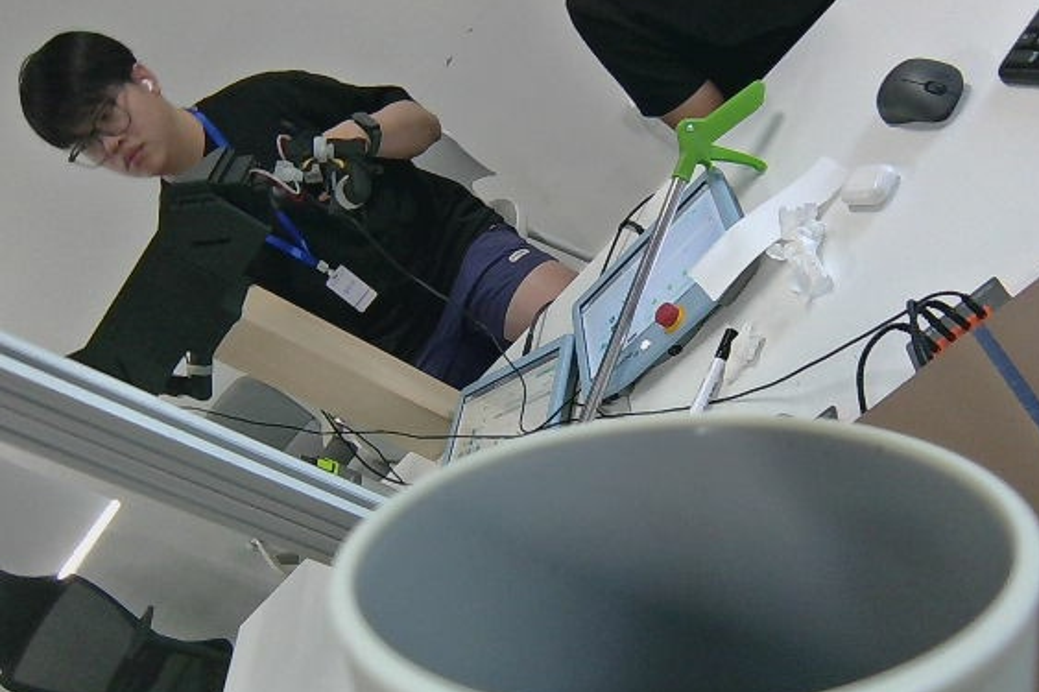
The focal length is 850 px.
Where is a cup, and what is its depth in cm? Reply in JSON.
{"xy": [720, 617], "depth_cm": 15.5}
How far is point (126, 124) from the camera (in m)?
1.37
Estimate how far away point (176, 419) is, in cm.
54.8
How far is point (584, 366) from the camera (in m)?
1.14
